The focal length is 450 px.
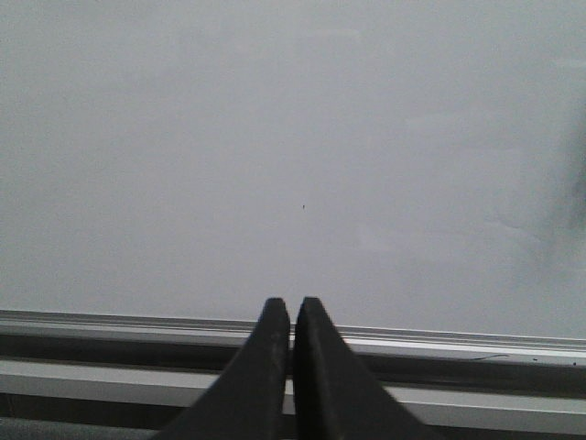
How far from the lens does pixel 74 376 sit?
12.55 inches

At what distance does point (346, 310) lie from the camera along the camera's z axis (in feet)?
0.961

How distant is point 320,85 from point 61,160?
0.163m

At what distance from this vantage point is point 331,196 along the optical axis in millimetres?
267

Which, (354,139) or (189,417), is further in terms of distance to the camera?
(354,139)

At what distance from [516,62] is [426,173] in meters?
0.072

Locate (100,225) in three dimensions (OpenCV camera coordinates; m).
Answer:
(-0.122, 0.015, 0.288)

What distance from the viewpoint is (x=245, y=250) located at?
28.4 cm

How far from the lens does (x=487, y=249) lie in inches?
10.63

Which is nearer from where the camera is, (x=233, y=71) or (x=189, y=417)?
(x=189, y=417)

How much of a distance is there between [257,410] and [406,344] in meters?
0.251

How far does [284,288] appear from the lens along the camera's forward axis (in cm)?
29.1

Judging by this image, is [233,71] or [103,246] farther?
[103,246]

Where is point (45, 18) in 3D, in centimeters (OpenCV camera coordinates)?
(-13.6, -10.0, 25.0)

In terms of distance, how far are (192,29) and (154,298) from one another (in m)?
0.171

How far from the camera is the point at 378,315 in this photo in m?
0.292

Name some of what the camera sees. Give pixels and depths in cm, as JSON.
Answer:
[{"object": "silver rail", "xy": [138, 323], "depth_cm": 31.1}]

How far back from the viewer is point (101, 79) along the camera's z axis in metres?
0.258
